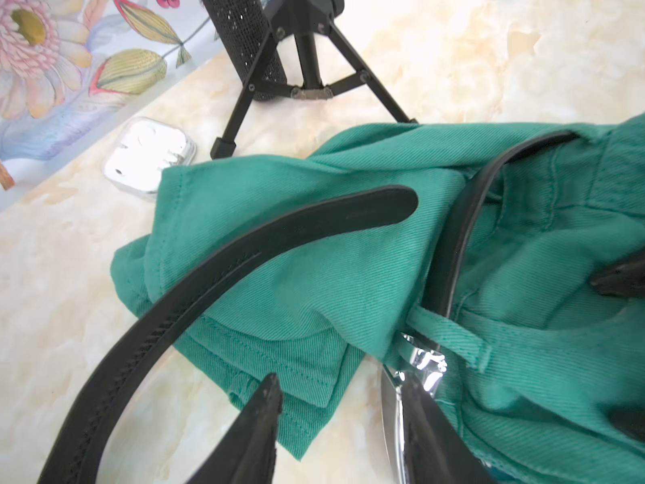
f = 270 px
which way to nudge the arm for the small tripod, left or right
Use a full sentence.
Answer:
The side of the gripper that the small tripod is on is the left.
which way to nudge the arm for the black belt near column 379, row 207, left or right
Use a full sentence.
Answer:
The side of the gripper that the black belt near column 379, row 207 is on is the right.
Would the gripper still be short of the small tripod after advancing 6 cm in the direction it points?
Answer:
yes
Seen from my wrist camera, is the small tripod above or below my line, and how far? Use a full sentence.
Answer:
From the hand camera's perspective, the small tripod is offset from the gripper centerline by 12.4 cm up.
